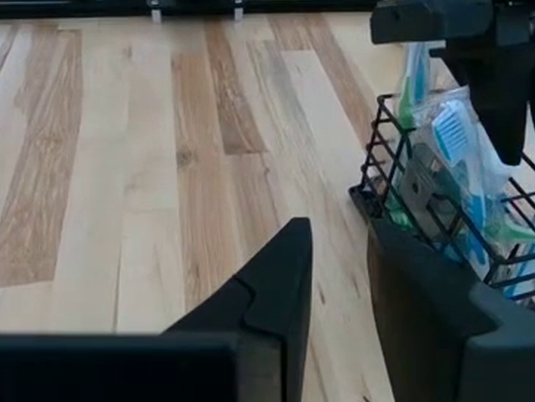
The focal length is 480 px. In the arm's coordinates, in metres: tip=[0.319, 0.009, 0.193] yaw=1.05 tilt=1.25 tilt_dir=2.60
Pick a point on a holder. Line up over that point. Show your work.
Holder: pixel (457, 228)
Where the gripper would land: below the picture
Gap right in the picture ~ 0.094 m
Gap up in the picture ~ 0.120 m
Picture right, in the arm's axes = (cos(yaw), sin(yaw)) = (cos(1.05), sin(1.05)) = (0.498, 0.867)
Picture up, in the arm's axes = (-sin(yaw), cos(yaw)) = (-0.867, 0.498)
Move = gap right * picture right + gap up * picture up = 0.094 * (0.498, 0.867) + 0.120 * (-0.867, 0.498) = (-0.057, 0.141) m
Goal = tip + move = (0.319, 0.009) + (-0.057, 0.141) = (0.262, 0.150) m
Distance to move = sqrt((-0.057)**2 + 0.141**2) = 0.152 m
Already lined up (within 0.02 m)? 0.152 >= 0.02, so no
